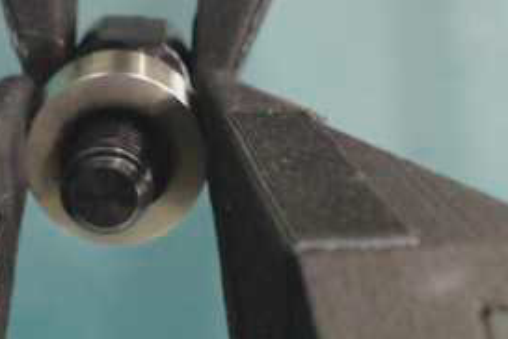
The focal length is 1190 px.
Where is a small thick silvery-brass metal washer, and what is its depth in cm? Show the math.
Location: (133, 86)
Endpoints: (28, 146), (201, 146)
Size in pixels = 201 − 28 = 173 px
Real size ≈ 2.2 cm
Distance from the camera = focal length × real size ÷ size in pixels = 1190 × 2.2 ÷ 173 = 15.1 cm
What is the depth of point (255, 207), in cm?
11.5
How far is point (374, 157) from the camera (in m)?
0.12
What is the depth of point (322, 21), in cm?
33.1
